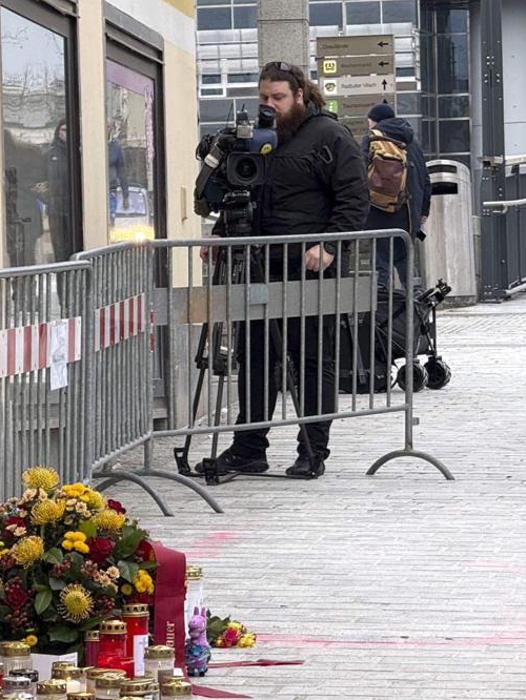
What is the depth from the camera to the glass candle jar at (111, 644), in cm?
1083.6
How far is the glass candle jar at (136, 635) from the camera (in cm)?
1106.7
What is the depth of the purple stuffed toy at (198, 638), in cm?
1186.1
